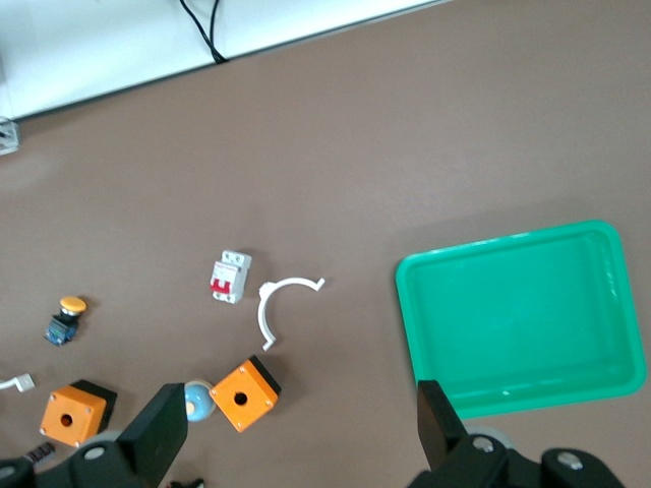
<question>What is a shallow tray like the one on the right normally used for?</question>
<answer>It is normally used for holding or carrying small items.</answer>
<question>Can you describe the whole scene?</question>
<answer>A brownish surface is seen from above, with a shallow green tray on the right and several small parts scattered on the left and in the middle. The parts include two orange and black blocks, a white device with a red piece, and a curved white piece. Dark gripper fingers reach in from the bottom edge, and a bright white area with black cables is at the top left.</answer>
<question>Length of the straight line joining the green tray located at column 519, row 316 and the spot at column 347, row 294? In metres, please.</question>
<answer>0.27</answer>
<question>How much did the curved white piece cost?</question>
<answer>I can't tell its price from the photo.</answer>
<question>Find the depth of the spot at column 549, row 289. In metres, please.</question>
<answer>0.61</answer>
<question>I want to know how far the green tray located at column 519, row 316 is from the camera. In metres, please.</question>
<answer>0.61</answer>
<question>I need to know if the spot at column 159, row 186 is closer than 2 meters to the camera. Return a boolean.</question>
<answer>True</answer>
